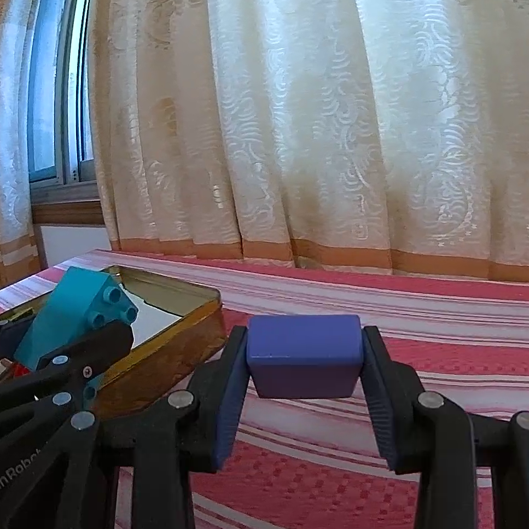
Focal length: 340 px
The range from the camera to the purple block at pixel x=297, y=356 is 0.10 meters.
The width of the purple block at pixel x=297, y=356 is 0.04 meters.
